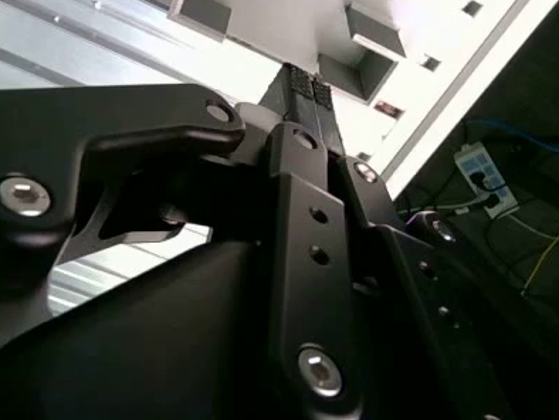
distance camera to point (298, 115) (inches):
5.8
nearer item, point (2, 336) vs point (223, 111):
point (2, 336)
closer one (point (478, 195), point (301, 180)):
point (301, 180)
